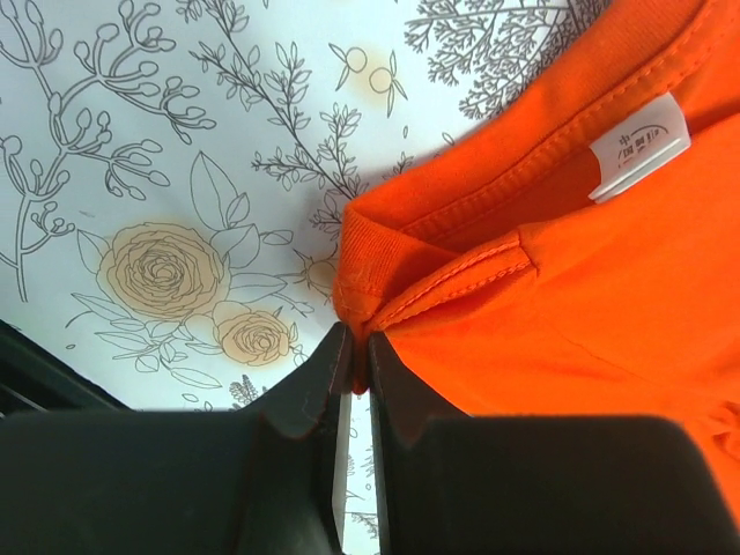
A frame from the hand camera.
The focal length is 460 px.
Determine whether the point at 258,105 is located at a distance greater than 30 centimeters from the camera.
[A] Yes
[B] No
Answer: [B]
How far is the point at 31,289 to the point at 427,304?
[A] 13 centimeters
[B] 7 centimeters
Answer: [A]
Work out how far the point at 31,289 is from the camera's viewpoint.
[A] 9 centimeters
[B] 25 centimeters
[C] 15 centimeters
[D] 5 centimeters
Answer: [C]
